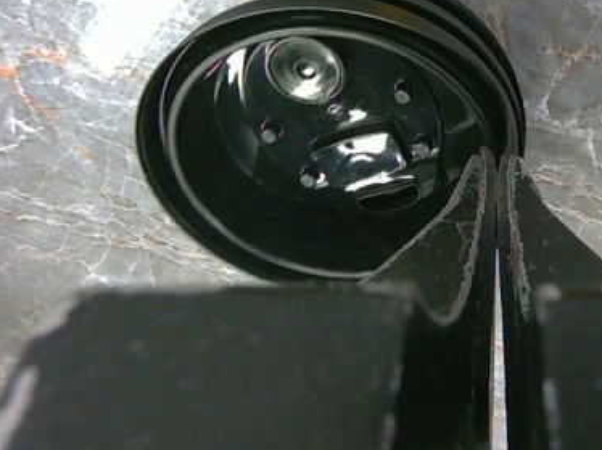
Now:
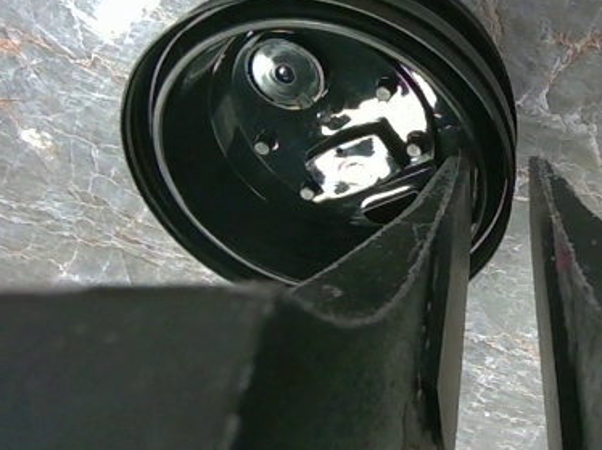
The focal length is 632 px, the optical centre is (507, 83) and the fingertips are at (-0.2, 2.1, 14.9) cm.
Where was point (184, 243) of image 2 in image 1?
[202, 242]
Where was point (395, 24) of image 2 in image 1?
[418, 31]
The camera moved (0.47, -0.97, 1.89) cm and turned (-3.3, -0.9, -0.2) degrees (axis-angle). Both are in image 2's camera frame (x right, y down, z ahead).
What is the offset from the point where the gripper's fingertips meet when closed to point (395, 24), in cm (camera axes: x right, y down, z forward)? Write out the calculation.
Match in image 1: (418, 31)
Lens distortion: small
Without the rotation = (418, 31) rotated by (3.3, 0.9, 0.2) degrees = (428, -6)
Disparity in x = 428 − 395 = 33 px
Pixels from centre = 428 − 507 = -79 px
Depth = (focal length × move right − pixels from centre × move ahead) ÷ disparity = (632 × 0.47 − (-79) × 1.89) ÷ 33 = (297.04 − (-149.31)) ÷ 33 = 446.35 ÷ 33 = 13.5 cm
Right of the camera = (x − centre x) × depth ÷ focal length = (395 − 507) × 13.5 ÷ 632 = -2.4 cm
Down from the camera = (y − centre y) × depth ÷ focal length = (24 − 83) × 13.5 ÷ 632 = -1.3 cm
From the fingertips = (right, down, depth) − fingertips = (-2.4, -1.3, 13.5) − (-0.2, 2.1, 14.9) = (-2.2, -3.4, -1.4) cm
If I closed now, would that point be between the fingertips? no
